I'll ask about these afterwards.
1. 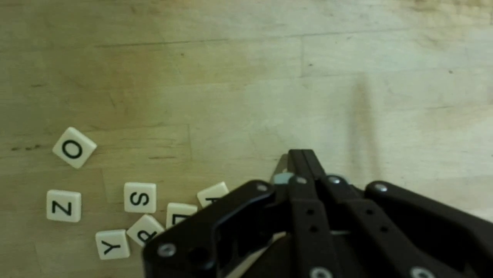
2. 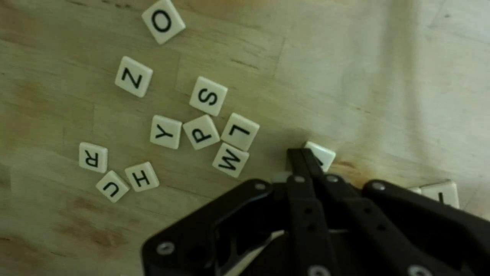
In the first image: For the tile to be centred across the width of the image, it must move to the right.
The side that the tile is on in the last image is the left.
